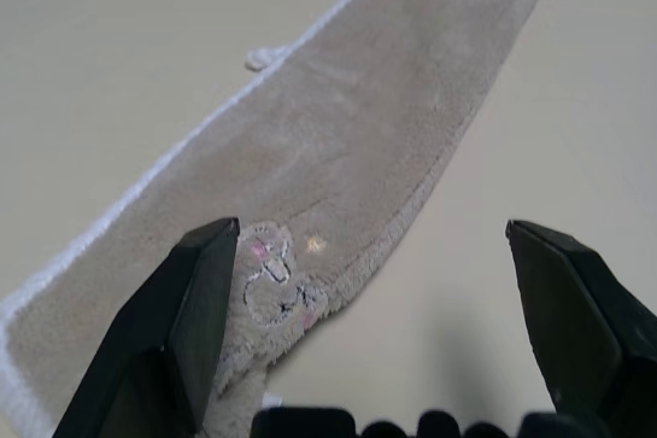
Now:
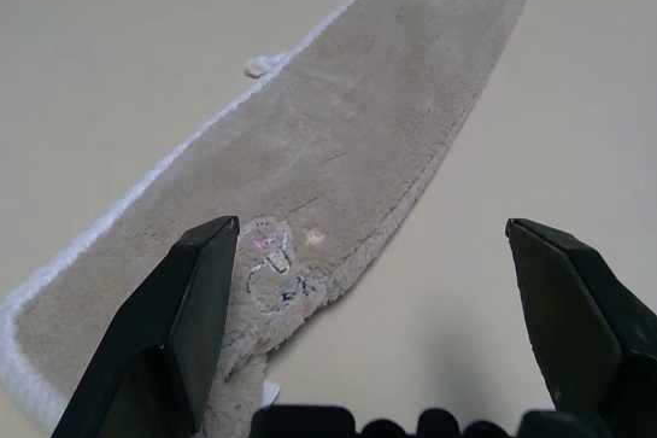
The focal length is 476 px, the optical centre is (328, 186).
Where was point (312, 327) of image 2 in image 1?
[312, 340]
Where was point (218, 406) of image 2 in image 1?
[212, 425]
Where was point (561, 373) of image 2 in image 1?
on the gripper
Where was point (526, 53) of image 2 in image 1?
[534, 47]
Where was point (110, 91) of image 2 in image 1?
[106, 86]
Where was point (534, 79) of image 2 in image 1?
[543, 74]
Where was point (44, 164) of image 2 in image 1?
[38, 163]
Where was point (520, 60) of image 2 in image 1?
[528, 55]
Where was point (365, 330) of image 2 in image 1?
[368, 340]
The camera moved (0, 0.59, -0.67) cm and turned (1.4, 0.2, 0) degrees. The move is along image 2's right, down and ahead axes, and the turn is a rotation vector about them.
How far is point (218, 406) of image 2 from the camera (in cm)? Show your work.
Same point in image 1: (212, 425)
Lens distortion: small
Without the rotation = (212, 425) rotated by (-1.4, -0.2, 0) degrees = (209, 440)
Shift in y = 440 - 406 = 34 px
Pixels from centre = 440 - 186 = 254 px
Depth = (focal length * move down - pixels from centre * move ahead) / shift = (476 * 0.59 - 254 * (-0.67)) / 34 = (280.84 - (-170.18)) / 34 = 451.02 / 34 = 13.3 cm
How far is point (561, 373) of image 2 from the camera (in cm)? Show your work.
Same point in image 1: it moves with the camera, so can't triangulate
Estimated depth ~ 9.0 cm
